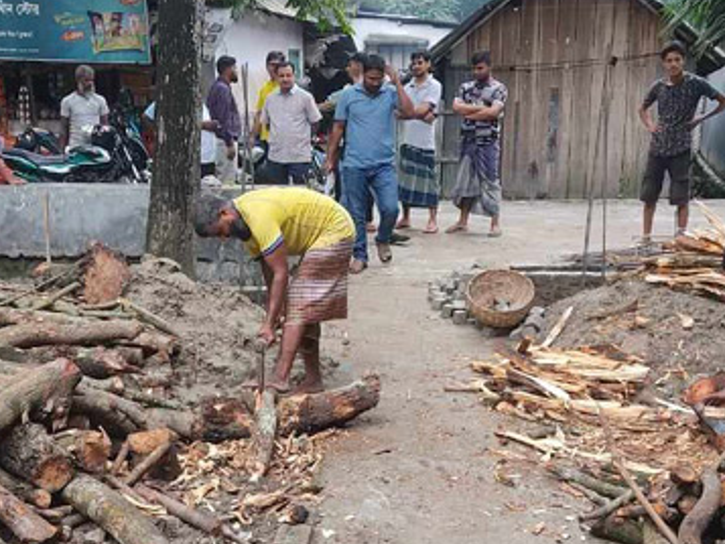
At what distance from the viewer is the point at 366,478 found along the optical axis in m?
5.20

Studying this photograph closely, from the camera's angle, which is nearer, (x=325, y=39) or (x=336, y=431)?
(x=336, y=431)

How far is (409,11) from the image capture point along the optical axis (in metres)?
36.2

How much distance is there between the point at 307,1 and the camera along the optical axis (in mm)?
12033

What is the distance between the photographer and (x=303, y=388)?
6278 mm

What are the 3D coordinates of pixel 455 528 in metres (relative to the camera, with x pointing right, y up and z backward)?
(0.45, -1.25, -4.71)

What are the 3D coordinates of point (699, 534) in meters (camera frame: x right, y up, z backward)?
(1.38, -1.08, -4.05)

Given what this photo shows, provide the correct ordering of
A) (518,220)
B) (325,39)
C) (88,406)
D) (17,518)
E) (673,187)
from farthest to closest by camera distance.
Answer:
(325,39), (518,220), (673,187), (88,406), (17,518)

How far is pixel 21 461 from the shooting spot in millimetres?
4559

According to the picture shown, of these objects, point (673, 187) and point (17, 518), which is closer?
point (17, 518)

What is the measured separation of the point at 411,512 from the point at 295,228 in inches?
78.9

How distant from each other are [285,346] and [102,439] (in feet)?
4.85

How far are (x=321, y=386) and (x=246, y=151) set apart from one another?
4559 millimetres

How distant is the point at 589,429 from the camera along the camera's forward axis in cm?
599

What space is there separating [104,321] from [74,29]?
783cm

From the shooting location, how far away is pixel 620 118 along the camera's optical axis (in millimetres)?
15893

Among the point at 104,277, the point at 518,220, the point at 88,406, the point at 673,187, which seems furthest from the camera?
the point at 518,220

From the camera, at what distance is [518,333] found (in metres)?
8.00

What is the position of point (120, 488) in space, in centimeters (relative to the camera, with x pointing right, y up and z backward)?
(-121, -109, -474)

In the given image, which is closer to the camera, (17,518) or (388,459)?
(17,518)

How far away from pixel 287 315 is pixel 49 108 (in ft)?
33.0

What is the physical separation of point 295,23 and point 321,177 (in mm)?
6186

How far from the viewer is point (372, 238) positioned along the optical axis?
38.0 ft
